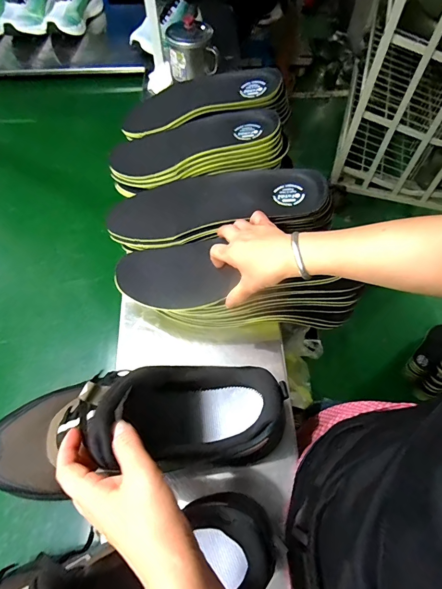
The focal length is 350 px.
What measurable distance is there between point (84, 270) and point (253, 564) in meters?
0.48

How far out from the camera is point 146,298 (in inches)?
19.05

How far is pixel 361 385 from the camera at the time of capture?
3.924ft

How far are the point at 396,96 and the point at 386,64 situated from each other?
0.792ft

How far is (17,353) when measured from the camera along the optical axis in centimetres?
52.3

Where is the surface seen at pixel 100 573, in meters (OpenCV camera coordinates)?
(-0.093, 0.216, 0.270)

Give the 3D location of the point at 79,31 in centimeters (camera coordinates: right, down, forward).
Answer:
(-37.8, -70.1, 92.8)

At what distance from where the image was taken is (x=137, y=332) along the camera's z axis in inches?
21.23

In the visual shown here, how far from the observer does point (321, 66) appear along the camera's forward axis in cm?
233.4

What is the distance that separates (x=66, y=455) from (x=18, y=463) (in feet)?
0.42

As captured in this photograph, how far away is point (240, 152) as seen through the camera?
523 millimetres

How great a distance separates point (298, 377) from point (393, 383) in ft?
1.07

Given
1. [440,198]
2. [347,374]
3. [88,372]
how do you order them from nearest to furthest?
[88,372] < [347,374] < [440,198]

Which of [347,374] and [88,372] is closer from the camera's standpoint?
[88,372]

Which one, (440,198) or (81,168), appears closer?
(81,168)

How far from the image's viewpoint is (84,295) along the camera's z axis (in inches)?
22.55

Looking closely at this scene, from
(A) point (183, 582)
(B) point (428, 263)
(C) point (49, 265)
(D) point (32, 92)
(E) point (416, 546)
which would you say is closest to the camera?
(E) point (416, 546)

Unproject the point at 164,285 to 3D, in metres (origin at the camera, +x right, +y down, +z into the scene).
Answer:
(-0.081, -0.013, 0.493)

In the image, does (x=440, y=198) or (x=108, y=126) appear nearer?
(x=108, y=126)

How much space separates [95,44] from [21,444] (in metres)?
1.01

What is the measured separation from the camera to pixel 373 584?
20.7 centimetres

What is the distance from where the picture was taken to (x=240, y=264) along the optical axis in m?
0.40

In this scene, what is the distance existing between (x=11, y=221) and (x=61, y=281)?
0.17m
